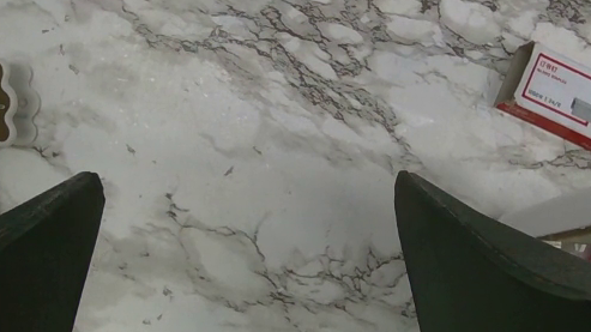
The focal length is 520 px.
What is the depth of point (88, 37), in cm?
28.5
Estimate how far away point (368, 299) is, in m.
0.295
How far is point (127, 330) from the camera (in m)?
0.286
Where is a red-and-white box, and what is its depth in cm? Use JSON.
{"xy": [558, 94], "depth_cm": 28.7}
